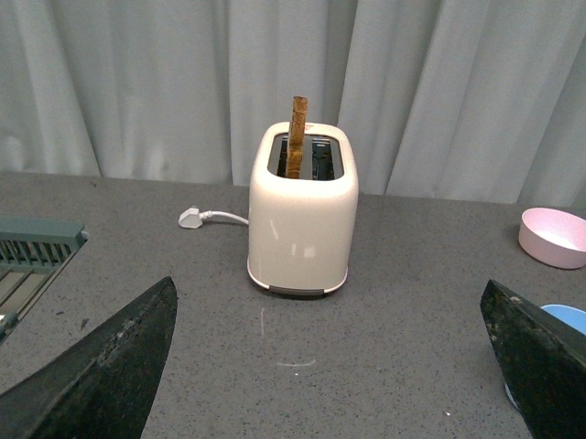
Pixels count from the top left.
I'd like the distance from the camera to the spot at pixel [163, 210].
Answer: 25.3 inches
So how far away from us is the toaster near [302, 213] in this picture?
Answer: 15.9 inches
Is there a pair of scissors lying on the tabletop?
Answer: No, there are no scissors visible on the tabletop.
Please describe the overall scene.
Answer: A white toaster with a brown, flat item protruding from its slot stands on a dark grey surface in front of pale grey curtains. A greenish-grey slatted object is at the left, while a pink container and a blue and white round item are at the right. Two dark gripper fingers extend into view from the lower sides.
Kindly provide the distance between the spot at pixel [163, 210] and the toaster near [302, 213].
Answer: 13.3 inches
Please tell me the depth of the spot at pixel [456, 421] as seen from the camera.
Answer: 14.1 inches
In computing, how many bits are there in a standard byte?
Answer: Eight bits.
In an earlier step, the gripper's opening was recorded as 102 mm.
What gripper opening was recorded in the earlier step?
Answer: The recorded gripper opening was 102 mm.
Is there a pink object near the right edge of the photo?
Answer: Yes, a pink, rounded container is visible near the right edge.
